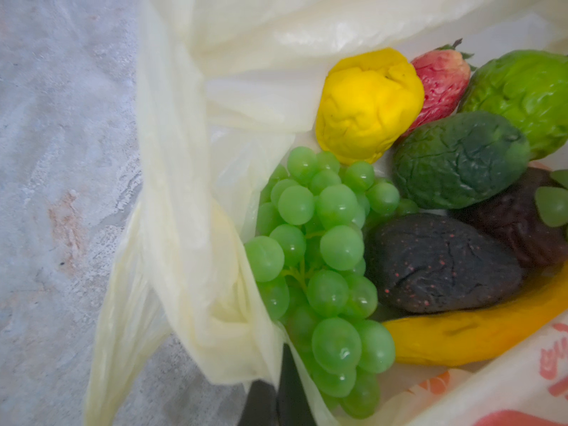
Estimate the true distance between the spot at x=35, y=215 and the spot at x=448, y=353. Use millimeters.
267 mm
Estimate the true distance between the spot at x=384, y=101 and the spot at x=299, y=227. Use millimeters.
89 mm
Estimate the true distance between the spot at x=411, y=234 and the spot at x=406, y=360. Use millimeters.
63 mm
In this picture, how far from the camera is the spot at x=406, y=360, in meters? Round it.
0.13 m
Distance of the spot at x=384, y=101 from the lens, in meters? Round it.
0.14 m
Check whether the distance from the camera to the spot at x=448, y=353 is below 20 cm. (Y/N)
Y
